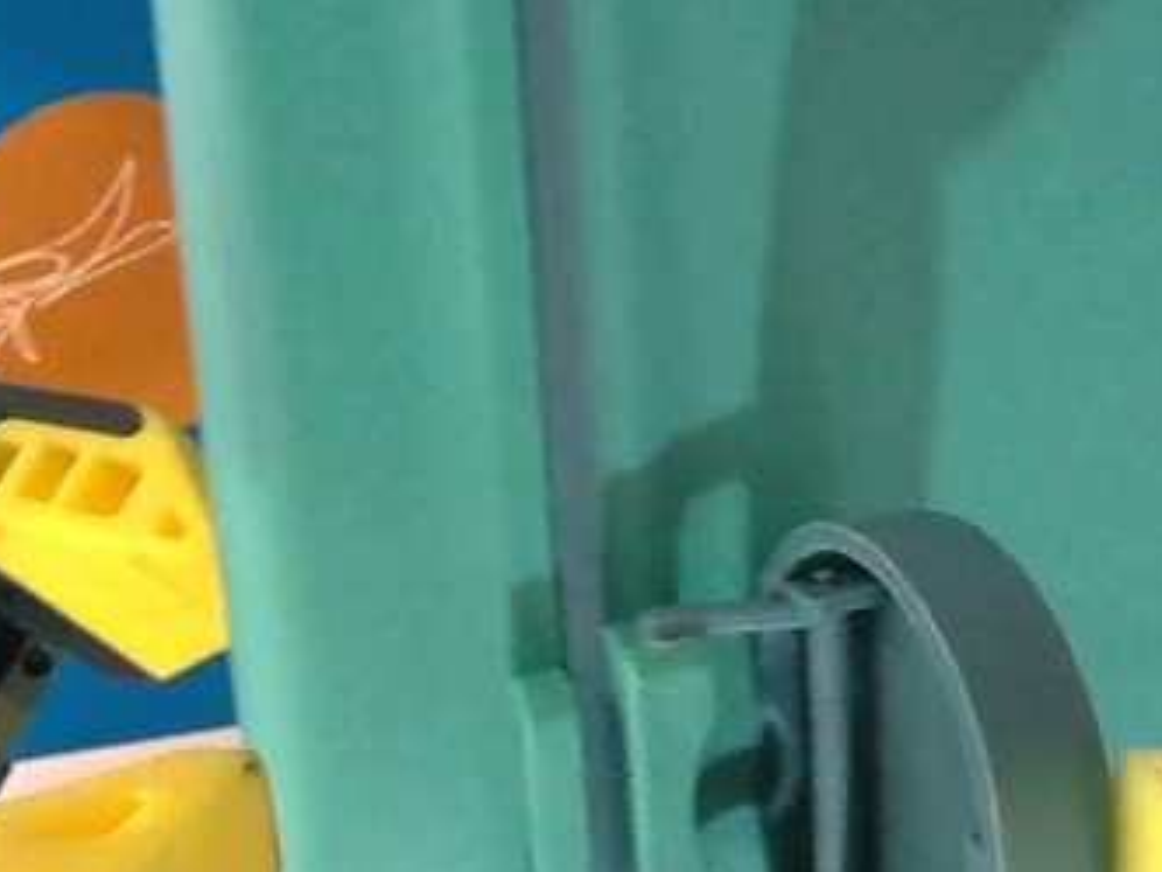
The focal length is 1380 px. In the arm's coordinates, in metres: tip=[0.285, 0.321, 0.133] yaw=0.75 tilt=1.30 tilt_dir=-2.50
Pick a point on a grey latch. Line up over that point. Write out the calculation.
Grey latch: pixel (960, 859)
Where the gripper would land: (928, 777)
Gap right in the picture ≈ 0.004 m
Gap up in the picture ≈ -0.005 m
Picture right, in the arm's axes = (cos(yaw), sin(yaw)) = (cos(0.75), sin(0.75)) = (0.732, 0.682)
Picture up, in the arm's axes = (-sin(yaw), cos(yaw)) = (-0.682, 0.732)
Move = gap right × picture right + gap up × picture up = 0.004 × (0.732, 0.682) + (-0.005) × (-0.682, 0.732) = (0.006, -0.001) m
New position = tip + move = (0.285, 0.321) + (0.006, -0.001) = (0.291, 0.320) m
Length of the move = √(0.006² + (-0.001)²) = 0.006 m
Lined up to begin with (within 0.02 m)? 0.006 < 0.02, so yes
